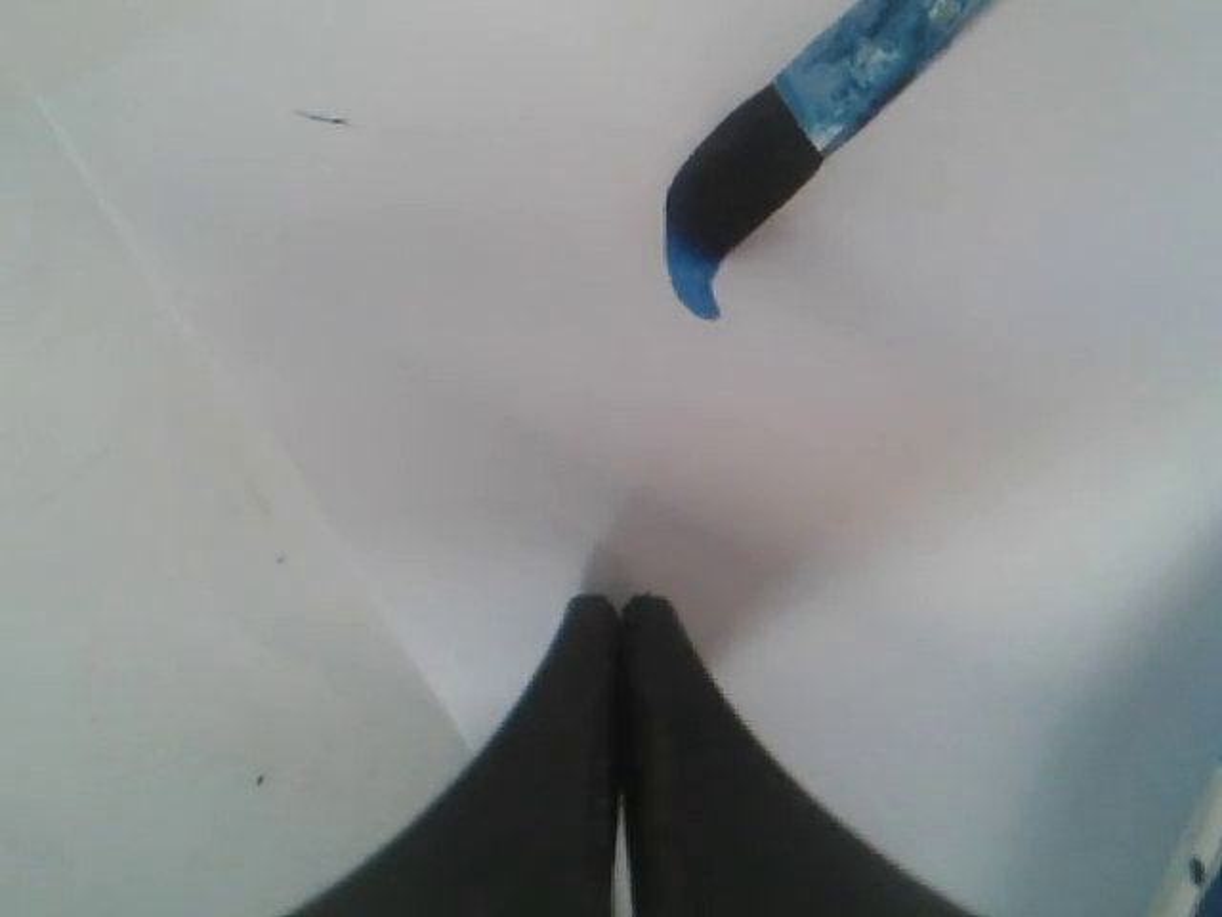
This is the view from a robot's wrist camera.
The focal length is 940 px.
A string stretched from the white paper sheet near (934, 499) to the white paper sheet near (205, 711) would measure 10 cm.
